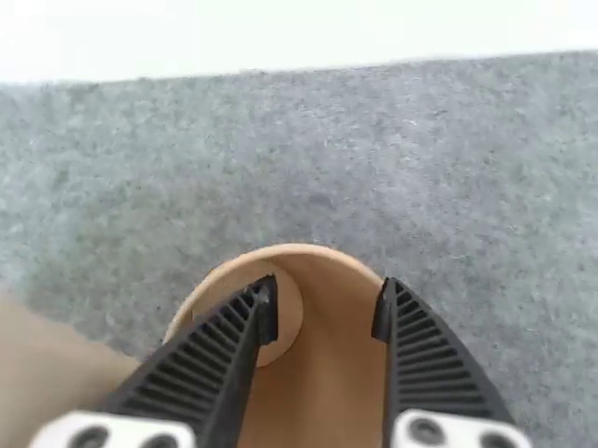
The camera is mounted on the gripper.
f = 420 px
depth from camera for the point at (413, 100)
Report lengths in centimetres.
Roughly 27.2 centimetres

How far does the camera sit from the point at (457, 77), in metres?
Roughly 0.278 metres

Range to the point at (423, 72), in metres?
Roughly 0.282 metres

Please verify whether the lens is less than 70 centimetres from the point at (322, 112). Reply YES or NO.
YES

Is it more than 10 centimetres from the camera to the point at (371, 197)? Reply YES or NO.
YES

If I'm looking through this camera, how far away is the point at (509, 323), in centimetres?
Roughly 20.8 centimetres

